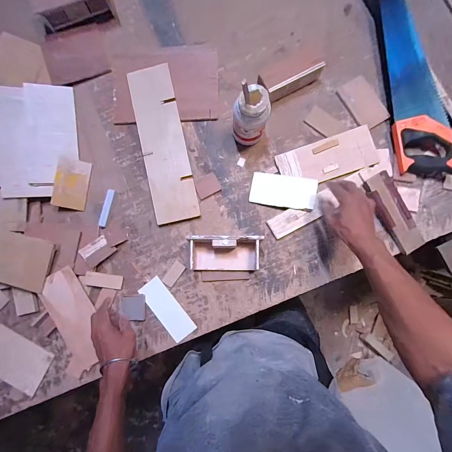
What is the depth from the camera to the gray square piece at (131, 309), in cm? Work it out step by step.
Edges: (134, 295), (134, 321)
Actual span across the view ≈ 6.6 cm
Apparent span = 321 - 295 = 26 px
Focal length ≈ 260 px
Depth = focal length * actual span / apparent span = 260 * 6.6 / 26 = 66.0 cm
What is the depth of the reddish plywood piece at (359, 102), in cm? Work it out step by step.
Edges: (348, 81), (376, 126)
Actual span across the view ≈ 13.4 cm
Apparent span = sqrt((376 - 348)^2 + (126 - 81)^2) = 53 px
Depth = focal length * actual span / apparent span = 260 * 13.4 / 53 = 65.7 cm
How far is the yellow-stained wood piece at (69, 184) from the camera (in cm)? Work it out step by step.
Edges: (76, 159), (68, 209)
Actual span across the view ≈ 13.3 cm
Apparent span = sqrt((76 - 68)^2 + (209 - 159)^2) = 51 px
Depth = focal length * actual span / apparent span = 260 * 13.3 / 51 = 67.8 cm
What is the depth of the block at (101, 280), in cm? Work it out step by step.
Edges: (84, 278), (122, 283)
Actual span across the view ≈ 9.9 cm
Apparent span = sqrt((122 - 84)^2 + (283 - 278)^2) = 38 px
Depth = focal length * actual span / apparent span = 260 * 9.9 / 38 = 67.7 cm
